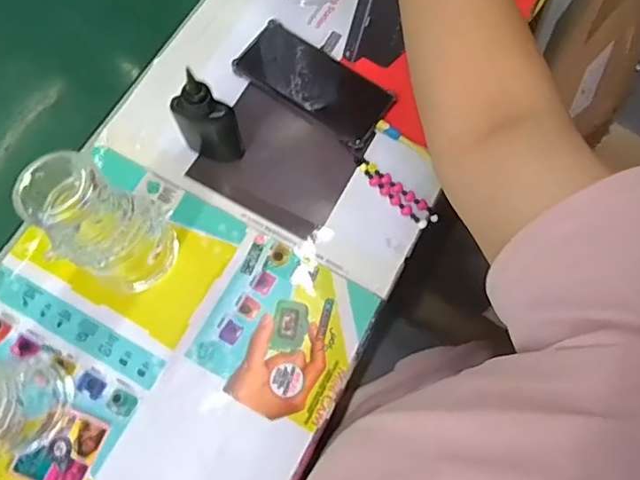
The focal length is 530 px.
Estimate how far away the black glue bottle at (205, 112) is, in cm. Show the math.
Opposite edges: (174, 96), (241, 158)
True size: about 8.2 cm
Size in pixels = sqrt((241 - 174)^2 + (158 - 96)^2) = 91 px
Distance from the camera = focal length * true size / size in pixels = 530 * 8.2 / 91 = 47.8 cm
